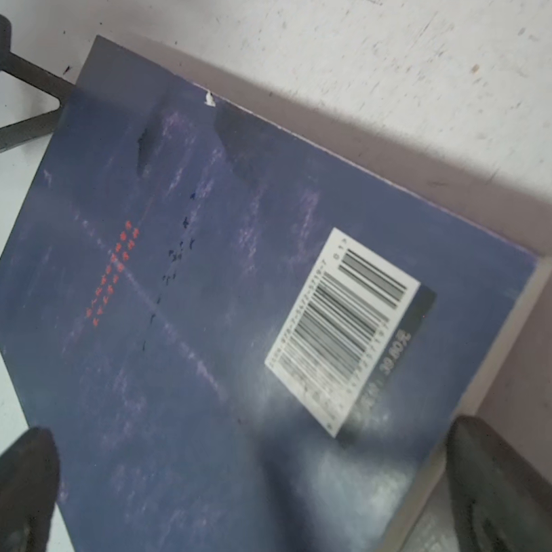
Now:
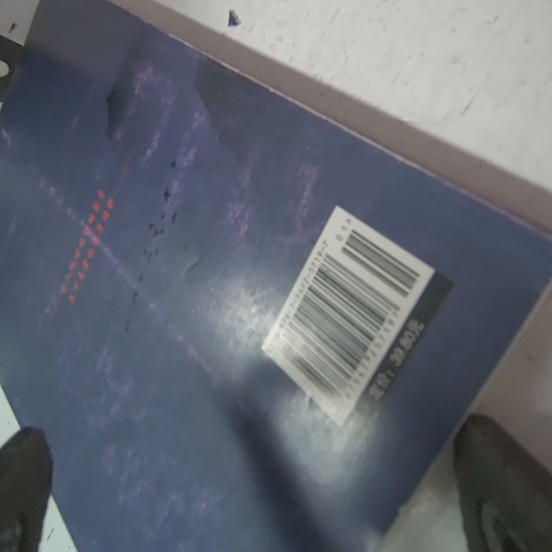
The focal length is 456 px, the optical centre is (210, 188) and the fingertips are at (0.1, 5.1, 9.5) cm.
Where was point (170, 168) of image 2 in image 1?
[190, 199]
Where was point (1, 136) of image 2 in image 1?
[43, 176]
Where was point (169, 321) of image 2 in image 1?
[182, 340]
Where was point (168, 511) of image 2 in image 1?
[171, 529]
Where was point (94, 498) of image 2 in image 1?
[102, 517]
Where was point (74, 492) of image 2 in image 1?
[83, 512]
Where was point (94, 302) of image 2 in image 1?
[115, 325]
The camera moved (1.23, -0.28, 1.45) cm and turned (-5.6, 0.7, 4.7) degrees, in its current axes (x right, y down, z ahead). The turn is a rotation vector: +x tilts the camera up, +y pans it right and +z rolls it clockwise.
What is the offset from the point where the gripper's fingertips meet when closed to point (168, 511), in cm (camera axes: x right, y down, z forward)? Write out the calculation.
Same point in image 1: (171, 529)
Lens distortion: small
Corrected for the turn = (171, 529) rotated by (5.6, -0.7, -4.7) degrees = (193, 466)
Shift in y = 466 - 511 = -45 px
Pixels from centre = 466 - 188 = 278 px
Depth = (focal length × move down - pixels from centre × move ahead) / shift = (456 × (-0.28) - 278 × 1.45) / (-45) = (-127.68 - 403.1) / (-45) = -530.78 / (-45) = 11.8 cm
Right of the camera ≈ -1.1 cm
Down from the camera ≈ 7.8 cm
From the fingertips = (right, down, depth) - fingertips = (-1.1, 7.8, 11.8) - (0.1, 5.1, 9.5) = (-1.2, 2.7, 2.3) cm
Would the fingertips close on that exact spot? no
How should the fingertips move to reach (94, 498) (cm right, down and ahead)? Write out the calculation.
Same point in image 1: (102, 517)
Lens distortion: small
Corrected for the turn = (102, 517) rotated by (5.6, -0.7, -4.7) degrees = (127, 462)
Shift in y = 462 - 498 = -36 px
Pixels from centre = 462 - 188 = 274 px
Depth = (focal length × move down - pixels from centre × move ahead) / shift = (456 × (-0.28) - 274 × 1.45) / (-36) = (-127.68 - 397.3) / (-36) = -524.98 / (-36) = 14.6 cm
Right of the camera ≈ -3.8 cm
Down from the camera ≈ 9.3 cm
From the fingertips = (right, down, depth) - fingertips = (-3.8, 9.3, 14.6) - (0.1, 5.1, 9.5) = (-3.9, 4.2, 5.1) cm
Would the fingertips close on that exact spot? no
